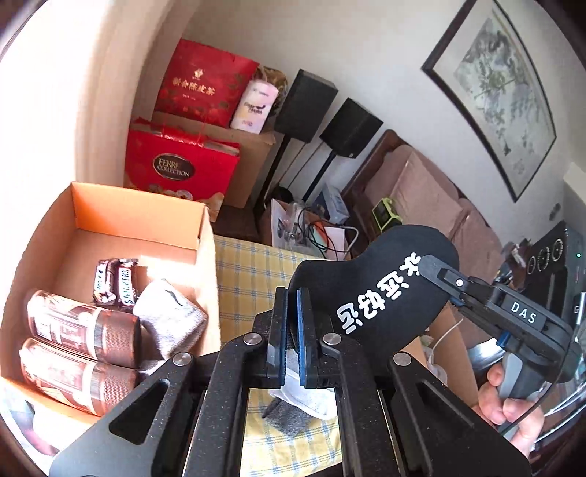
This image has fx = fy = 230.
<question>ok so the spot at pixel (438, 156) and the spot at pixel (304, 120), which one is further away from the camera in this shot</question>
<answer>the spot at pixel (438, 156)</answer>
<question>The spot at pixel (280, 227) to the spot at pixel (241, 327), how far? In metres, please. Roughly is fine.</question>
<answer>around 0.46 m</answer>
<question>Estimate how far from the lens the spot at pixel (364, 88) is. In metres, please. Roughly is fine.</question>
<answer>around 0.80 m</answer>
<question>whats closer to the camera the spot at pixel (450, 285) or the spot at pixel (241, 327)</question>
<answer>the spot at pixel (450, 285)</answer>
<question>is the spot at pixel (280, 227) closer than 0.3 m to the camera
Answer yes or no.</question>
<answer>no</answer>
